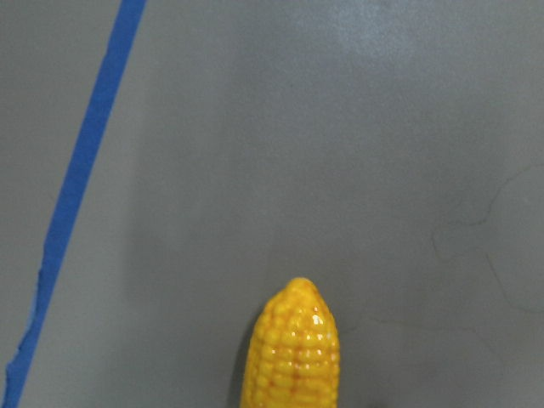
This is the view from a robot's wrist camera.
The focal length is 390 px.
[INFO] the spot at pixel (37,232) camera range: 17 cm.
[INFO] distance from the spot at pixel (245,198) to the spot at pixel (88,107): 8 cm.
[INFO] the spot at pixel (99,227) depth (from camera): 17 cm.
